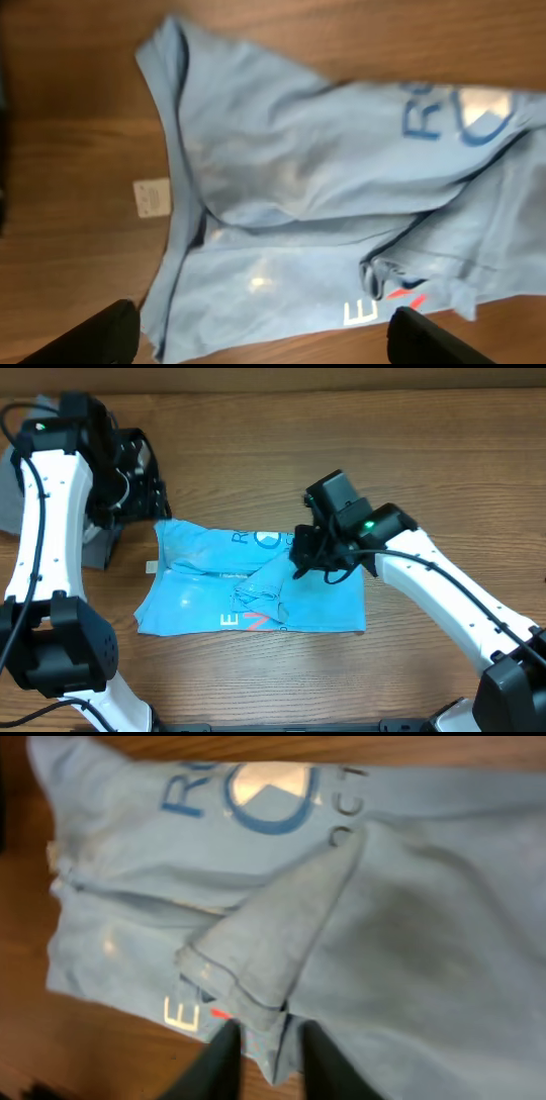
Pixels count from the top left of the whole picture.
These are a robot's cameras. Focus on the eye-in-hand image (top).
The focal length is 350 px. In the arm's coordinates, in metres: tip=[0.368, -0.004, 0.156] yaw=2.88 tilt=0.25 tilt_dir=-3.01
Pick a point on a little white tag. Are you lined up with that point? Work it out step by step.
Little white tag: pixel (153, 199)
Spot straight below the gripper: (213, 163)
Error right in the picture ~ -0.042 m
Error up in the picture ~ -0.024 m
Picture right, in the arm's axes = (cos(yaw), sin(yaw)) = (cos(2.88), sin(2.88)) = (-0.966, 0.259)
Picture up, in the arm's axes = (-sin(yaw), cos(yaw)) = (-0.259, -0.966)
Move = error right * picture right + error up * picture up = -0.042 * (-0.966, 0.259) + (-0.024) * (-0.259, -0.966) = (0.047, 0.012) m
Goal = tip + move = (0.368, -0.004) + (0.047, 0.012) = (0.415, 0.008) m
Length of the move = sqrt(0.047**2 + 0.012**2) = 0.049 m
Lined up (within 0.02 m)? 0.049 >= 0.02, so no
